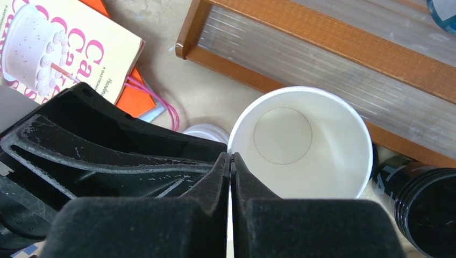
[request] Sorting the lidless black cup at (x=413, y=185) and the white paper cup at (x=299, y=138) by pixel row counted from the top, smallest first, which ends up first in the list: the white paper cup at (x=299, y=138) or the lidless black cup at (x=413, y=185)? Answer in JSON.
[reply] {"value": "the white paper cup"}
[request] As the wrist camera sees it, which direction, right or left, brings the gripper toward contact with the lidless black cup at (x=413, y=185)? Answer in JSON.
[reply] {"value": "right"}
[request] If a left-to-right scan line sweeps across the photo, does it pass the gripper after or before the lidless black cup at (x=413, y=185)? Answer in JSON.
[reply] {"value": "before"}
